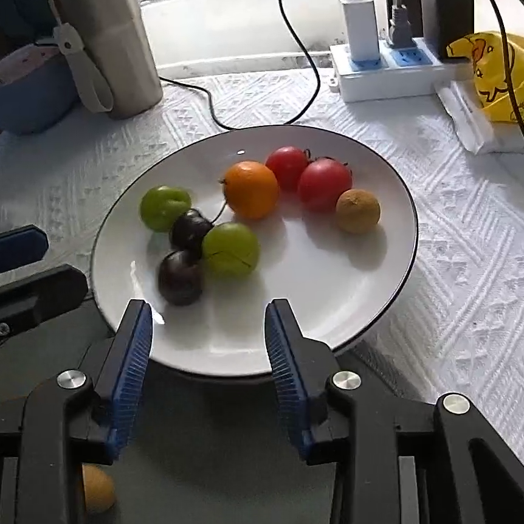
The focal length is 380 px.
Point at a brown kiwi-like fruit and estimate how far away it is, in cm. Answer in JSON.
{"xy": [358, 210], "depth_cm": 18.4}
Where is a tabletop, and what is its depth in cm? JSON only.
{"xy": [517, 300], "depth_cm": 14.0}
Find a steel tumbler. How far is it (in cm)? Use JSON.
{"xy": [110, 39], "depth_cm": 31.8}
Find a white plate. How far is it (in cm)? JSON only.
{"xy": [365, 300], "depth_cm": 15.7}
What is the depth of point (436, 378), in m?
0.134
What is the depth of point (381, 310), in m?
0.135
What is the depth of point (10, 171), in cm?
37.5
